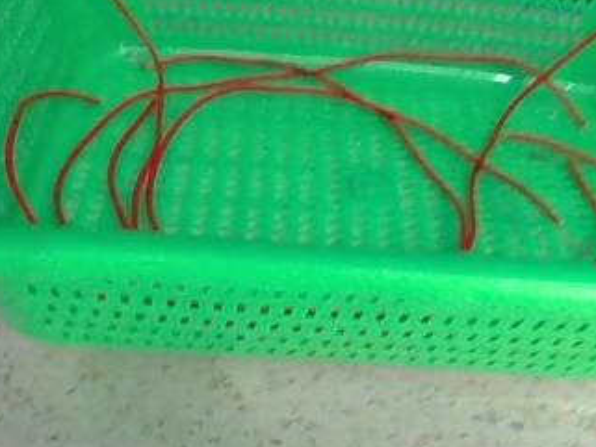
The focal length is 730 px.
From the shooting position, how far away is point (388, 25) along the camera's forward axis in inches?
15.72

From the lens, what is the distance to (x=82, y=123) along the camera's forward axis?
0.354m

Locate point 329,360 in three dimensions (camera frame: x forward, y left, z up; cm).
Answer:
(26.4, -1.1, -5.0)

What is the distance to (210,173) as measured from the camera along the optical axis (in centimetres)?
33.9

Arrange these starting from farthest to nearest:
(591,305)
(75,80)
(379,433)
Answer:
(75,80), (379,433), (591,305)

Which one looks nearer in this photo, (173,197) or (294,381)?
(294,381)

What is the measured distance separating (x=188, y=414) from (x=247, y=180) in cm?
11.9

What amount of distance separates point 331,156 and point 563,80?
15.2 centimetres

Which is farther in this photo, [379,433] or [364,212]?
[364,212]

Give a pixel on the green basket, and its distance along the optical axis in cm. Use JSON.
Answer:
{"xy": [305, 331], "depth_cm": 23.6}

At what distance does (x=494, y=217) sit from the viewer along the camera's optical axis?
335 mm

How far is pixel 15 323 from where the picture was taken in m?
0.256

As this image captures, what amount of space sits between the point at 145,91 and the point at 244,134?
0.055m

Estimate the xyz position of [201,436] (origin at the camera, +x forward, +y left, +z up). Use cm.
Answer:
(25.4, 3.4, -7.5)

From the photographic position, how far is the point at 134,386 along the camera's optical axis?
26.5 centimetres

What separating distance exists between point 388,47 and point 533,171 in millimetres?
109

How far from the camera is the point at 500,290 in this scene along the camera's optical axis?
0.186 m

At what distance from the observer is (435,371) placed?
0.282m
